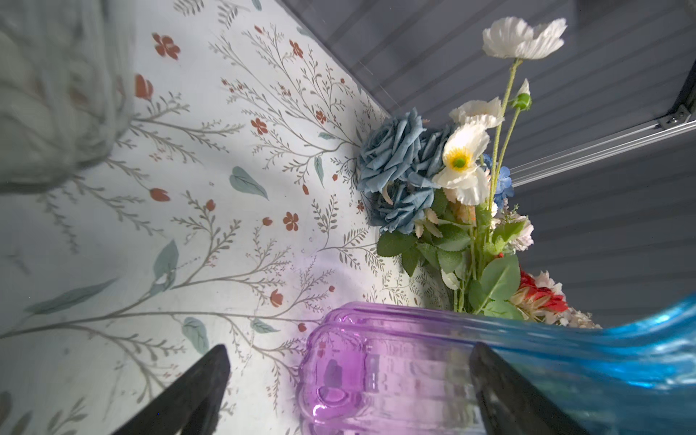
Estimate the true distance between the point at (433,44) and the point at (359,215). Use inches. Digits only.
11.0
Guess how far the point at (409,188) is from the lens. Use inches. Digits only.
10.8
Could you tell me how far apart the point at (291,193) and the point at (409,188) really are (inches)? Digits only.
5.2
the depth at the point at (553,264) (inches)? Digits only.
23.4
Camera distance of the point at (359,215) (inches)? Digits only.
11.3
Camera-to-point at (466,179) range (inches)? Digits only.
9.2
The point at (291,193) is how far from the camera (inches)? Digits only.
8.5
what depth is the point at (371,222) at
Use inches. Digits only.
11.9
